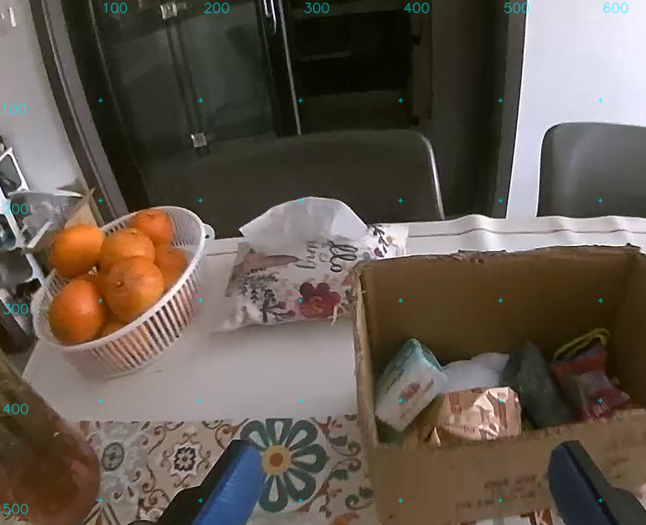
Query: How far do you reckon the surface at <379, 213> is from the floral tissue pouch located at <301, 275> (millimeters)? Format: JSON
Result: {"estimate_mm": 198}
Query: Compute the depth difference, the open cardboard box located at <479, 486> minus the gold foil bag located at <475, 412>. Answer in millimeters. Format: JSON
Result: {"estimate_mm": -35}
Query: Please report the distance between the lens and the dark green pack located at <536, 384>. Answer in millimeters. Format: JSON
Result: {"estimate_mm": 281}
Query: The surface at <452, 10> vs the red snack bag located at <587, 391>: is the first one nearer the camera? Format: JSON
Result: {"estimate": false}
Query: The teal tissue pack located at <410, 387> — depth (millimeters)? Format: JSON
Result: {"estimate_mm": 277}
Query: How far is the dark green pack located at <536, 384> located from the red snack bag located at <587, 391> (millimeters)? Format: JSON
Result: {"estimate_mm": 54}
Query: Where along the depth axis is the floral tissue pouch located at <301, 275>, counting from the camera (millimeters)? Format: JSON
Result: {"estimate_mm": 456}
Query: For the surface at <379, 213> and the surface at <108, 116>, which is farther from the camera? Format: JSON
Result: {"estimate": "surface at <108, 116>"}
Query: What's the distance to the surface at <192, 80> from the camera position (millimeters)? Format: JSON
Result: {"estimate_mm": 1396}
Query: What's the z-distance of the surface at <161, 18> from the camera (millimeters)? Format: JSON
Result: {"estimate_mm": 1242}
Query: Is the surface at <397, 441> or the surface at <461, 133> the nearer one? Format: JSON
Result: {"estimate": "surface at <397, 441>"}
